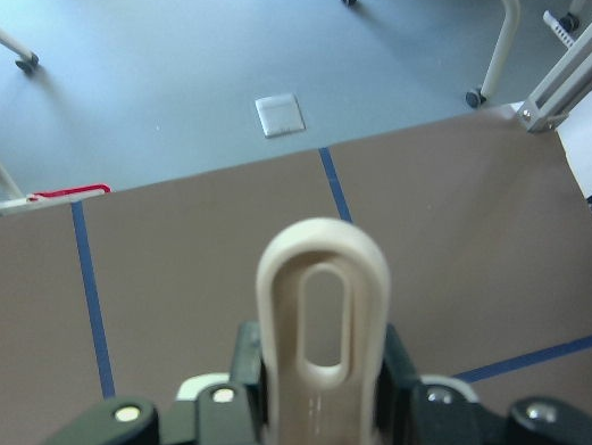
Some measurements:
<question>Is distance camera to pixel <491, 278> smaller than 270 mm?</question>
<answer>nope</answer>
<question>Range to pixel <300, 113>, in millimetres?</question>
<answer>1418 mm</answer>
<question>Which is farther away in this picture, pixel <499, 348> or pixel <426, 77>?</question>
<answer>pixel <426, 77></answer>
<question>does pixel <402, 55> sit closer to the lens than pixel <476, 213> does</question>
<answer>nope</answer>
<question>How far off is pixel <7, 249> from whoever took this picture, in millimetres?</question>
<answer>458 mm</answer>
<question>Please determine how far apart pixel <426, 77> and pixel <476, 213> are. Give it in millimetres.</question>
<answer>1087 mm</answer>
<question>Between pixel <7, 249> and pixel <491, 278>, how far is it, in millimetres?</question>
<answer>438 mm</answer>
